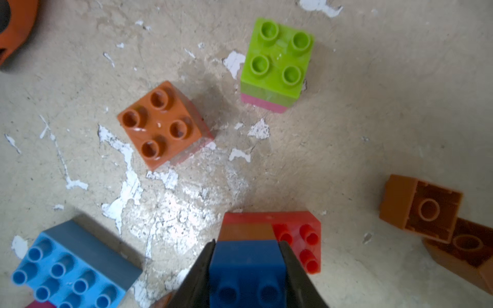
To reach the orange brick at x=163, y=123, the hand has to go left.
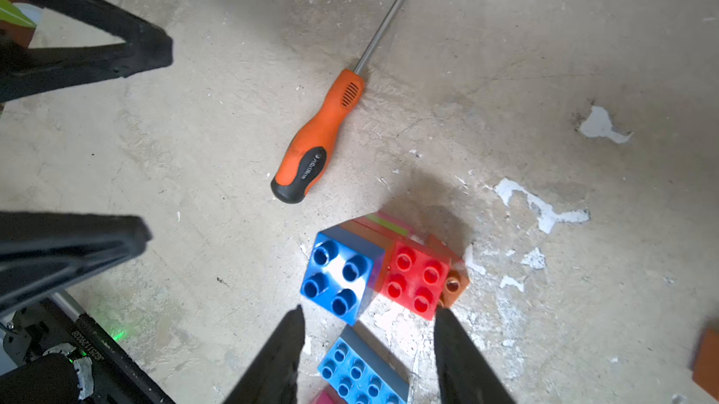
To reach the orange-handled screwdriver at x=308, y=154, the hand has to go left.
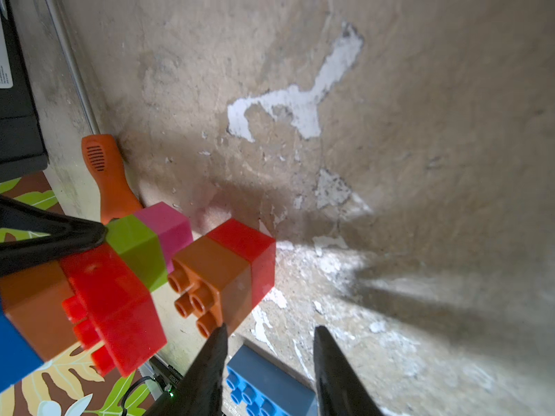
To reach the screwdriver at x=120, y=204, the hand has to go left.
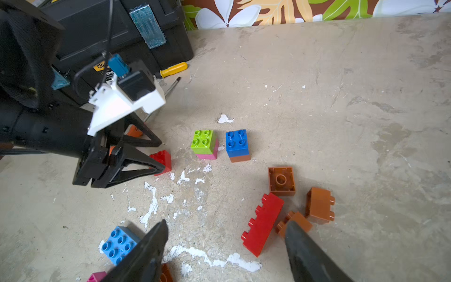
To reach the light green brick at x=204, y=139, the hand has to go left.
